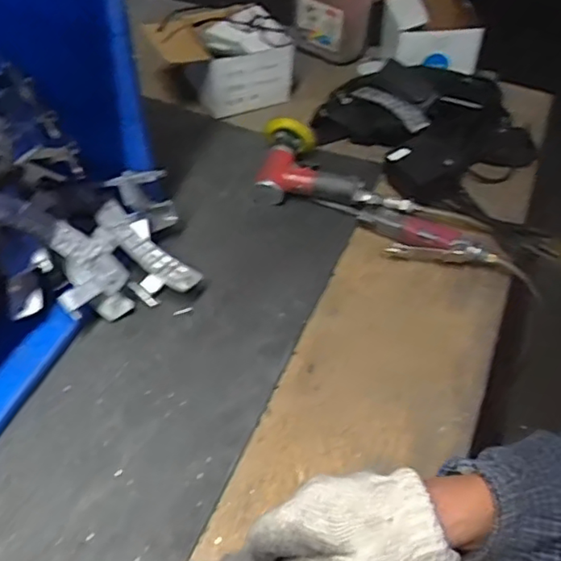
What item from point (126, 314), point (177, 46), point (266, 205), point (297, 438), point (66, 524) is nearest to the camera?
point (66, 524)

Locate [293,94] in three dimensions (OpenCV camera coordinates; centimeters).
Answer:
(2.2, -30.3, 95.0)

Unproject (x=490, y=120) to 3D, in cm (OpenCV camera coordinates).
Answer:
(29.4, -22.4, 81.7)

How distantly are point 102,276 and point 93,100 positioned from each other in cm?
20.8

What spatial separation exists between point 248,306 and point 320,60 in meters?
0.552

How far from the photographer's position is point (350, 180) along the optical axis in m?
0.746

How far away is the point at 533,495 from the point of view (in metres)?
0.395

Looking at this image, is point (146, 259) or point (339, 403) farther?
point (146, 259)

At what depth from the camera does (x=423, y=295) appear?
2.211 feet

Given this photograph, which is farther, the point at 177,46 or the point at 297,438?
the point at 177,46

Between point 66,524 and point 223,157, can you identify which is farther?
point 223,157

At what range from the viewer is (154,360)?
0.616m

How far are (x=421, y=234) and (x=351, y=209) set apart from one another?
10.1 centimetres

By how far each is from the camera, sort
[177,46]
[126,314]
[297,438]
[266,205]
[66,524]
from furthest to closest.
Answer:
[177,46], [266,205], [126,314], [297,438], [66,524]

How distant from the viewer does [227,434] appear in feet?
1.841

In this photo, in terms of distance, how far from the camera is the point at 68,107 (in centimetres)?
68.8

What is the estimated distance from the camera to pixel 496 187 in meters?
0.795

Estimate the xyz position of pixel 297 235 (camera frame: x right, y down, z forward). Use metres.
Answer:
(0.021, -0.057, 0.739)

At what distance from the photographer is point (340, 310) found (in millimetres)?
666

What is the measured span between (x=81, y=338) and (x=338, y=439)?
0.970 ft

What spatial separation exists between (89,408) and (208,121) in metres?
0.474

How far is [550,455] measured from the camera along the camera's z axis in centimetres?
42.4

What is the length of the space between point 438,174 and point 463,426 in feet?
1.056
